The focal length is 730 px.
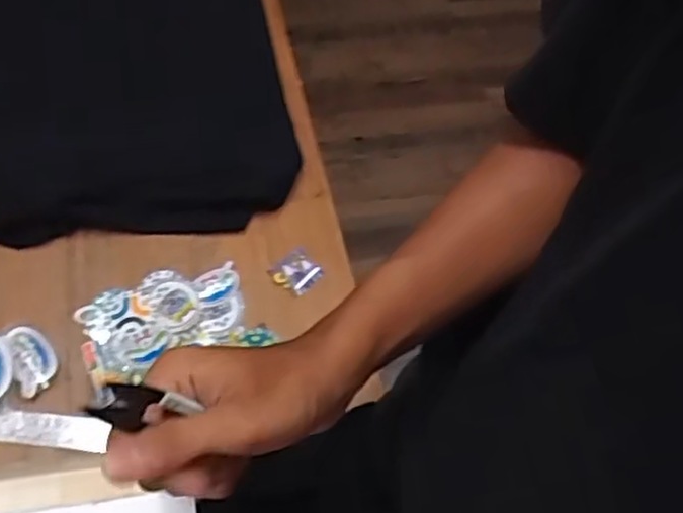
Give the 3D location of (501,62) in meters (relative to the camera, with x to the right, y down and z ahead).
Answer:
(0.442, -0.547, 2.062)

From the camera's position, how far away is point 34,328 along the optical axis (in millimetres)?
694

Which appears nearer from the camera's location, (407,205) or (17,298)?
(17,298)

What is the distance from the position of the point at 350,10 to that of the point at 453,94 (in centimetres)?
39.5

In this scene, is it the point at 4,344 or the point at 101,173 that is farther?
the point at 101,173

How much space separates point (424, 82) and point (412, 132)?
195 mm

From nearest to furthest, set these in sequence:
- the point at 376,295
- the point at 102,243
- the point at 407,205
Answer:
1. the point at 376,295
2. the point at 102,243
3. the point at 407,205

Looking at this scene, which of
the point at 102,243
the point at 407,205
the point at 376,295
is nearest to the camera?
the point at 376,295

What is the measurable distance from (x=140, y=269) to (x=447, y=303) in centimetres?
41.2

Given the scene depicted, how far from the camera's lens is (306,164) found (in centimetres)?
84.7

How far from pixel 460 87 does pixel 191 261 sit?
1.431 m

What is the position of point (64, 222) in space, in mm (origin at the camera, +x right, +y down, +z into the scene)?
(-295, -36, 742)

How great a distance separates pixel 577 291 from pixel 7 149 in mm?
614

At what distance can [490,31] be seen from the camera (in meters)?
2.126

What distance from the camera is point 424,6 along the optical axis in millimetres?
2158

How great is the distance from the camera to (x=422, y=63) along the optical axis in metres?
2.055

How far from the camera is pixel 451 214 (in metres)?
0.459

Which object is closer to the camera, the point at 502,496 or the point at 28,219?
the point at 502,496

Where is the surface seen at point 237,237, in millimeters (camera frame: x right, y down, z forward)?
(-115, -22, 792)

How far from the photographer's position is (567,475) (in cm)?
44.2

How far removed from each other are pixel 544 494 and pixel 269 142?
523 mm

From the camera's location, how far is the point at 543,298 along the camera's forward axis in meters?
0.456

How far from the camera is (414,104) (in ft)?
6.490
